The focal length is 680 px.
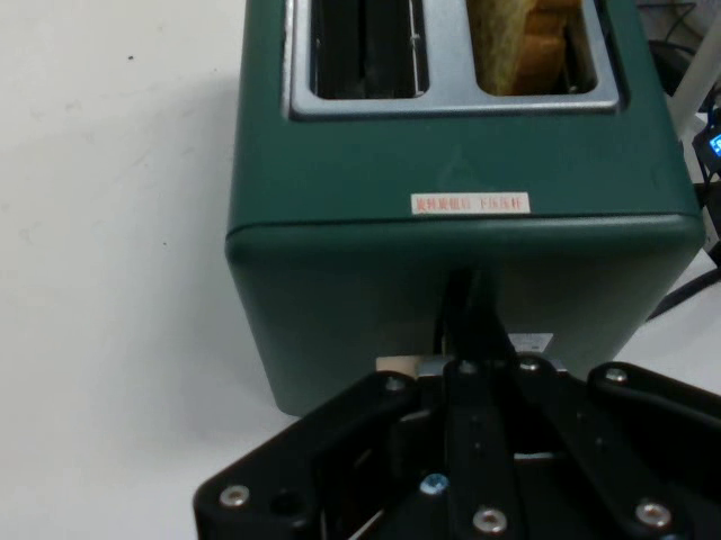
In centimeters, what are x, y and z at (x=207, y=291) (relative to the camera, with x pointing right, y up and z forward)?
(-8.1, -1.2, 35.9)

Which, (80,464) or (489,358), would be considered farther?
(80,464)

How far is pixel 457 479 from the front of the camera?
10.4 centimetres

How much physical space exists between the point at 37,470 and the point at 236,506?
0.247 meters

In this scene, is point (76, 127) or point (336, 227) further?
point (76, 127)

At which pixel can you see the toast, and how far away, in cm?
(531, 46), 21.7 cm

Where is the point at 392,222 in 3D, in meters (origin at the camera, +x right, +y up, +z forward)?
(0.008, 0.012, 0.175)

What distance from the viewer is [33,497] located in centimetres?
30.6

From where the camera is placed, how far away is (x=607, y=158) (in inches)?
7.22

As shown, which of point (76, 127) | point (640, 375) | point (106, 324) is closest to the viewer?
point (640, 375)

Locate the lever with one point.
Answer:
(397, 363)

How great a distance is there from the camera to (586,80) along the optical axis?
20.4 centimetres

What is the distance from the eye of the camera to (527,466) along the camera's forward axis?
12.1 centimetres

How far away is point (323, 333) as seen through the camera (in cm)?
21.4

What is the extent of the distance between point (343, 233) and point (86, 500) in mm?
208

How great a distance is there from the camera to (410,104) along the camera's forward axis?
193mm

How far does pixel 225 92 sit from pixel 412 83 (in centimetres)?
24.5

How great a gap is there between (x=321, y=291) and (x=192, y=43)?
1.065 feet

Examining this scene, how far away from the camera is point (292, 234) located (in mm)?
174
